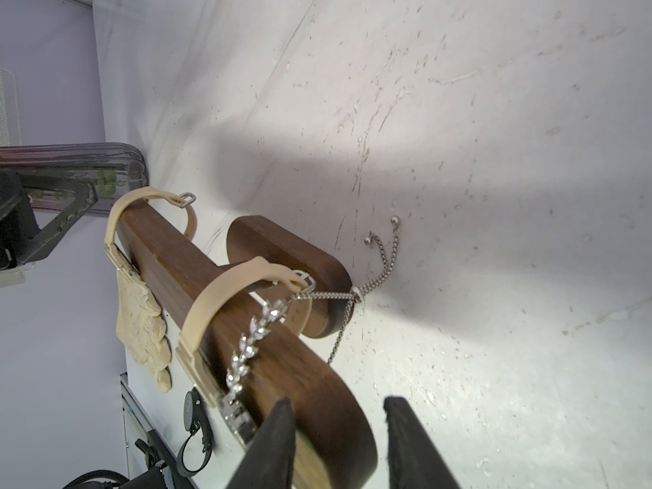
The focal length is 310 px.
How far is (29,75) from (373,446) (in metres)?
0.789

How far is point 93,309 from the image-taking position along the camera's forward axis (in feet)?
2.166

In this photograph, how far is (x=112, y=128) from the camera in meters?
0.568

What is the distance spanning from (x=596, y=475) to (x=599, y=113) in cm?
12.5

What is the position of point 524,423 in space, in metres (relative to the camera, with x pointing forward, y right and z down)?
(0.132, 0.086, 0.072)

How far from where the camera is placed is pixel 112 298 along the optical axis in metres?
0.679

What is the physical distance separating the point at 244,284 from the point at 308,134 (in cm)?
11.4

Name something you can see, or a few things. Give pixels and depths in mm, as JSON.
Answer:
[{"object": "silver jewelled watch", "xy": [244, 356], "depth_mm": 113}]

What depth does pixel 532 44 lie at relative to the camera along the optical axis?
0.380 feet

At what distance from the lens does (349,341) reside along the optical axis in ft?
0.657

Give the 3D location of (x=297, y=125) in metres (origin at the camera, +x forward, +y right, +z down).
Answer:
(0.216, -0.020, -0.078)

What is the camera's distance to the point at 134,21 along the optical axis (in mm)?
431

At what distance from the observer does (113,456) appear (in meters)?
0.719

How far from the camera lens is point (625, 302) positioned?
0.344ft

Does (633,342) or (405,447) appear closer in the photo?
(405,447)

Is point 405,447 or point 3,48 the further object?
point 3,48

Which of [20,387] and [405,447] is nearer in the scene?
[405,447]

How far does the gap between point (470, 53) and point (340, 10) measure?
0.088 m
